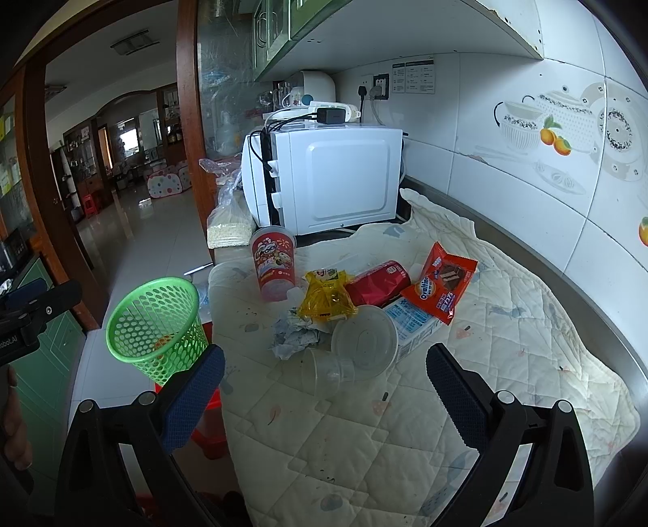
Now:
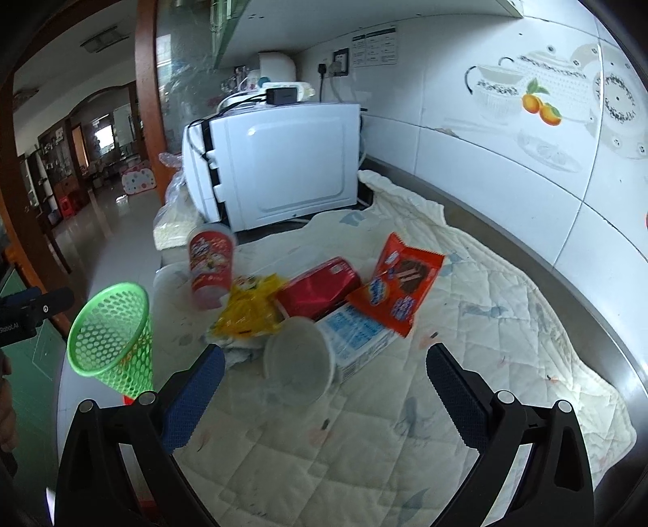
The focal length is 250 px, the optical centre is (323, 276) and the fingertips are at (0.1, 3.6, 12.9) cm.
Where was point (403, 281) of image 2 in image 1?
[446, 280]
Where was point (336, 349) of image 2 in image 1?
[397, 331]
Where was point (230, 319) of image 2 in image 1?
[316, 303]
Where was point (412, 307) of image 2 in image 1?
[453, 302]
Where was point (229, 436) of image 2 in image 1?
[299, 410]
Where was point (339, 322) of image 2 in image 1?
[396, 312]
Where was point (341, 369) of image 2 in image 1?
[400, 348]
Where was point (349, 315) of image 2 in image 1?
[403, 306]
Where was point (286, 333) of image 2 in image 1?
[354, 319]
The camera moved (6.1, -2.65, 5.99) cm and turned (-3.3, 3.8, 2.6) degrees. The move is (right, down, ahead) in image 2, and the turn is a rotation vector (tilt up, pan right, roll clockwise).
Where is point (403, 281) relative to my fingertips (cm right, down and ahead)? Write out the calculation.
Same point in image 1: (446, 280)
Lens distortion: too large to triangulate
Estimated depth: about 28.0 cm
Right of the camera: about 9.3 cm
Down from the camera: about 0.6 cm
From the fingertips = (right, down, depth) - fingertips = (9.3, 0.6, 28.0) - (0.1, 3.6, 12.9) = (9.2, -3.0, 15.1) cm
Between the fingers? no
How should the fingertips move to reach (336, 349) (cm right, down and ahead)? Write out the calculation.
Same point in image 1: (397, 331)
Lens distortion: small
Without the rotation = (397, 331) rotated by (3.3, -3.8, -2.6) degrees = (381, 312)
Disparity in x = 381 - 336 = 45 px
Pixels from centre = 381 - 323 = 58 px
Depth = (focal length * move right - pixels from centre * move ahead) / disparity = (250 * 6.1 - 58 * 5.99) / 45 = (1525 - 347.42) / 45 = 1177.58 / 45 = 26.2 cm
Right of the camera: about 1.4 cm
Down from the camera: about 7.9 cm
From the fingertips = (right, down, depth) - fingertips = (1.4, 7.9, 26.2) - (0.1, 3.6, 12.9) = (1.3, 4.3, 13.3) cm
Between the fingers? no
